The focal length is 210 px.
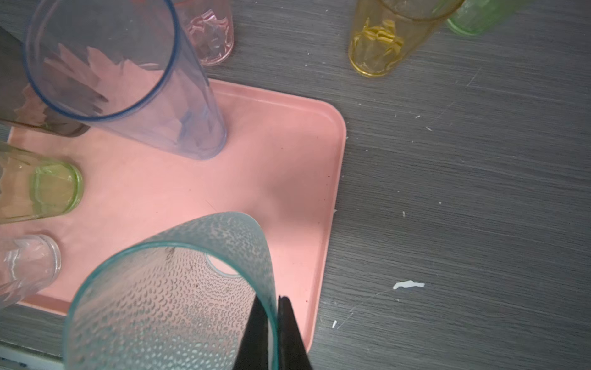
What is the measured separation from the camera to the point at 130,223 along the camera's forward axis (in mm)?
229

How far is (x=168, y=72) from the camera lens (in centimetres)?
10.4

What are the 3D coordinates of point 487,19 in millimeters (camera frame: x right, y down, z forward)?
(206, -166, 242)

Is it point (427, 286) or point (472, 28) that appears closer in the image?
point (427, 286)

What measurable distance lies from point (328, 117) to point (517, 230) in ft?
0.774

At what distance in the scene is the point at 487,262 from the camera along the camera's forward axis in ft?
0.789

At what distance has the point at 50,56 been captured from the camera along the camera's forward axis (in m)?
0.108

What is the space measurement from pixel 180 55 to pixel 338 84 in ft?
0.623

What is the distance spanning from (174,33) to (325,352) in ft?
0.934

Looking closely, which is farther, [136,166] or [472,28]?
[472,28]

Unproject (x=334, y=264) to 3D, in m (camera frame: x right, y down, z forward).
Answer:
(0.041, 0.082, 0.235)

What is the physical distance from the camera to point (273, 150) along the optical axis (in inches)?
9.56

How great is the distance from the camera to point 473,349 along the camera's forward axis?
23.2 centimetres

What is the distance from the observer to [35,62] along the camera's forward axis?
0.103 metres

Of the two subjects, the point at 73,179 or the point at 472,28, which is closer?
the point at 73,179

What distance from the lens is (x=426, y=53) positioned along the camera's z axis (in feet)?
0.859

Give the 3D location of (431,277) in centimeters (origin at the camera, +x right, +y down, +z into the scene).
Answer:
(14.6, 9.3, 23.7)

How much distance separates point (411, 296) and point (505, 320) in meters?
0.098

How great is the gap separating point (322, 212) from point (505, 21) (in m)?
0.307

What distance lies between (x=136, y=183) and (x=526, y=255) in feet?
1.435

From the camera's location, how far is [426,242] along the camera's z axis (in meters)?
0.240
